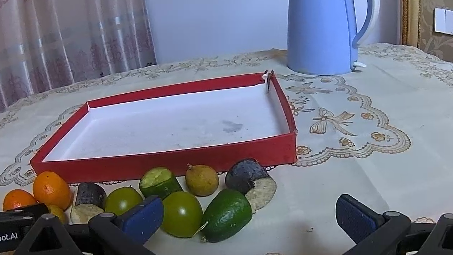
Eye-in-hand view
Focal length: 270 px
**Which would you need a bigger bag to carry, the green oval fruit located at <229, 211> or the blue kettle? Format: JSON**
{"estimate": "the blue kettle"}

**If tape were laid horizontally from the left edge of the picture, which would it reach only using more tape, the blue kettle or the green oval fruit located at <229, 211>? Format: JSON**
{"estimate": "the blue kettle"}

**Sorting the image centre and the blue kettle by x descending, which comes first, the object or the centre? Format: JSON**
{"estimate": "the object"}

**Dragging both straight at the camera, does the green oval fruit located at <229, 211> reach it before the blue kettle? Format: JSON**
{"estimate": "yes"}

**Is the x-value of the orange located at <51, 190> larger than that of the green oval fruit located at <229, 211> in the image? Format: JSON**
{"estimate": "no"}

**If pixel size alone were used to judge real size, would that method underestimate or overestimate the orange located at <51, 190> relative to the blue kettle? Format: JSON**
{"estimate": "overestimate"}

